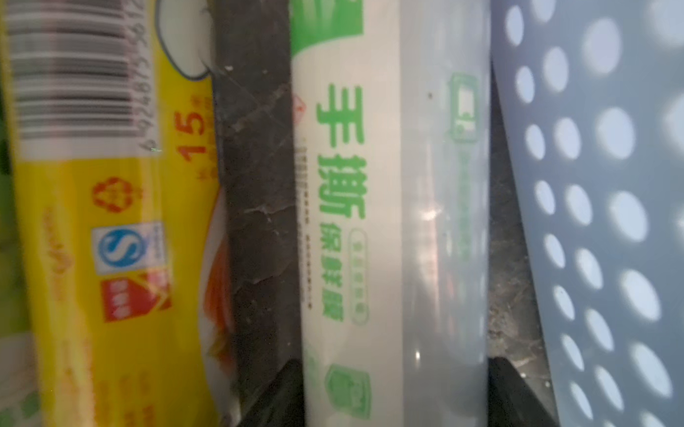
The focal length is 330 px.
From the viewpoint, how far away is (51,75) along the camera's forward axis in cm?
7.2

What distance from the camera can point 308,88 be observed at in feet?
0.214

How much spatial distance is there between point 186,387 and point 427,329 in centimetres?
5.8

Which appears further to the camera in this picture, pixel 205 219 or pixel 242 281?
pixel 242 281

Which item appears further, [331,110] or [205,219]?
[205,219]

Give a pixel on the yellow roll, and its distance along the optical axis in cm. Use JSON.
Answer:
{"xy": [118, 240], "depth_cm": 7.5}

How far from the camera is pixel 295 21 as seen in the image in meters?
0.066

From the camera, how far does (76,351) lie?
78mm

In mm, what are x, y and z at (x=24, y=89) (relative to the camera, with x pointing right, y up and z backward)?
(-61, 23, -73)

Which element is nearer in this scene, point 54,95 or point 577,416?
point 54,95

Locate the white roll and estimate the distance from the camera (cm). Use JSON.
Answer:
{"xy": [389, 214], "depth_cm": 6.0}

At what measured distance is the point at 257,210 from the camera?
0.112 meters

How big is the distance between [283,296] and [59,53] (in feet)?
0.259

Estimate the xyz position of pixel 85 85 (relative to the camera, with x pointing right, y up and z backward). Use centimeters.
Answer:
(-5.0, 2.4, -7.2)

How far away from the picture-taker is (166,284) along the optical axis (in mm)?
80

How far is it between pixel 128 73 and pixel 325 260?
0.053m

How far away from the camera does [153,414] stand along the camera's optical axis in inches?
3.20

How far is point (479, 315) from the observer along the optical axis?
68mm

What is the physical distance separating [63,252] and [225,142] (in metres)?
0.049
